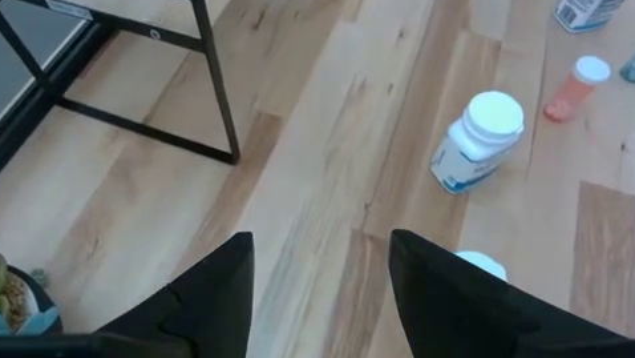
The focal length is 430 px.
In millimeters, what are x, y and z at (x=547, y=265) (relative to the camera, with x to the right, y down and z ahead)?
(181, 68, 355)

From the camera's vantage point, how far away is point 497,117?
0.318 m

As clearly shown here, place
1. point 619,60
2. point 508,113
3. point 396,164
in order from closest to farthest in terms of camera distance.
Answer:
point 508,113, point 396,164, point 619,60

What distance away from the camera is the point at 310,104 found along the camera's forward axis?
42.3 cm

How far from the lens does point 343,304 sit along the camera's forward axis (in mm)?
333

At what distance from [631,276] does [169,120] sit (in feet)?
1.355

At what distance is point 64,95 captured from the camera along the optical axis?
0.417 m

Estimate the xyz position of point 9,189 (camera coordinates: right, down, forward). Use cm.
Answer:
(-27.9, 1.0, 36.5)

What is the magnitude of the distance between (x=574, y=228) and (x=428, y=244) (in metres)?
0.332

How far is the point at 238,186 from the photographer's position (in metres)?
0.376

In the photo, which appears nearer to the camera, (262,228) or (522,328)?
(522,328)

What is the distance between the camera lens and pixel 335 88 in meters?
0.434

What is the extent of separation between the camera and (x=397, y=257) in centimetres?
10.1

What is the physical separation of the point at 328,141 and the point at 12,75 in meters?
1.683

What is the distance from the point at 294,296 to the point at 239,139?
6.08 inches

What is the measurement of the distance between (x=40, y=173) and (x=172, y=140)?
0.406 feet

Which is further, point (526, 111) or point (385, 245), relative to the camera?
point (526, 111)

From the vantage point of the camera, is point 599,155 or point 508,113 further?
point 599,155

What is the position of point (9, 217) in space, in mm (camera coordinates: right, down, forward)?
(-269, 34, 353)

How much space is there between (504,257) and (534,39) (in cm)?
25.7

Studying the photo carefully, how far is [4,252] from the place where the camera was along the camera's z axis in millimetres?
338

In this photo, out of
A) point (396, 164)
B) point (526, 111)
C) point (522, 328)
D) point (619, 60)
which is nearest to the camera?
point (522, 328)

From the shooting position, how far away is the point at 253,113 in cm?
41.5
